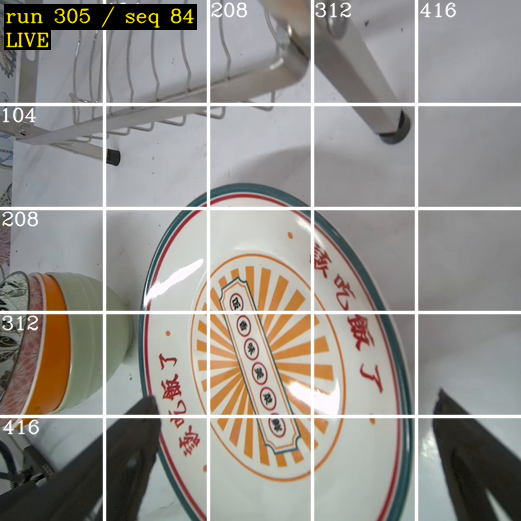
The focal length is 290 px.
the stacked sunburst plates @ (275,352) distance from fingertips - 7.7 centimeters
